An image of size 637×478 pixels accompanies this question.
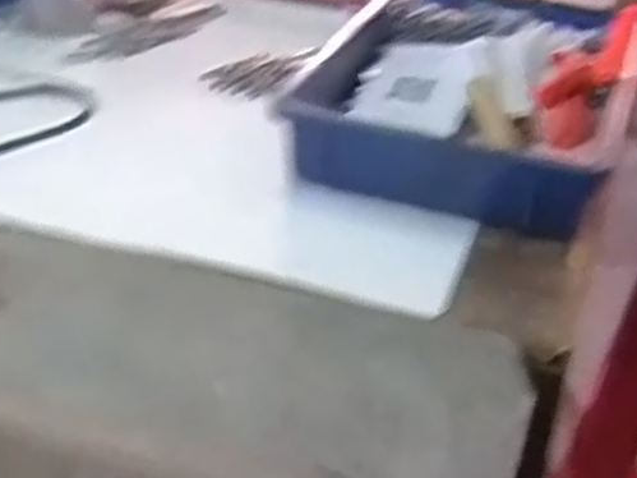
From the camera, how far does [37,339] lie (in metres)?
0.653

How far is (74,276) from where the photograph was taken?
0.704m

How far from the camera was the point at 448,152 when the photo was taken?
2.639 ft

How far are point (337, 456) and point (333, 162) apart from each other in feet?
1.128

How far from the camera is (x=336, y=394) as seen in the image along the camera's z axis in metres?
0.604

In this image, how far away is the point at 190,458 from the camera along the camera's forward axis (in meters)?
0.557

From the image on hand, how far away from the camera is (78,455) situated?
1.838 feet

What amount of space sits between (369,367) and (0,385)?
233 mm

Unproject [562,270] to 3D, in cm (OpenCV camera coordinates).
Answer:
(20.1, 2.6, 76.3)

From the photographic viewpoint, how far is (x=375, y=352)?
2.117ft

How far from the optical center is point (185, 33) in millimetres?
1191

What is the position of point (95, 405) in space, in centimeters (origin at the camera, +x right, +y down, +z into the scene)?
(-13.8, 10.5, 60.5)

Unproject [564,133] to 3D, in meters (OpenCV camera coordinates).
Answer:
(0.258, -0.109, 0.973)

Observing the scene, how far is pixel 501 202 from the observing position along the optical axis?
0.800m

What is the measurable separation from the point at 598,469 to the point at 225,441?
80.4 centimetres
